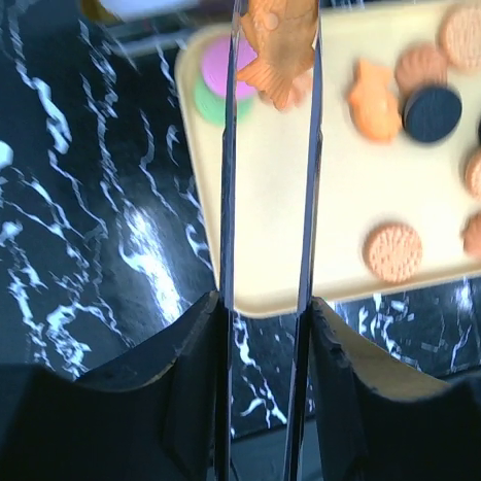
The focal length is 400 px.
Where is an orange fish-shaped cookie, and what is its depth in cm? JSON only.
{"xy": [374, 105], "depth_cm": 30.4}
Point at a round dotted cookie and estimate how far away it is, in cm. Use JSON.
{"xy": [391, 249], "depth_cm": 32.9}
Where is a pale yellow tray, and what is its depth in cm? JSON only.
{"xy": [404, 180], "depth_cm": 33.1}
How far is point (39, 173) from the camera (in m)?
0.304
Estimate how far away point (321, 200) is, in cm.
32.7
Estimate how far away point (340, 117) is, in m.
0.317
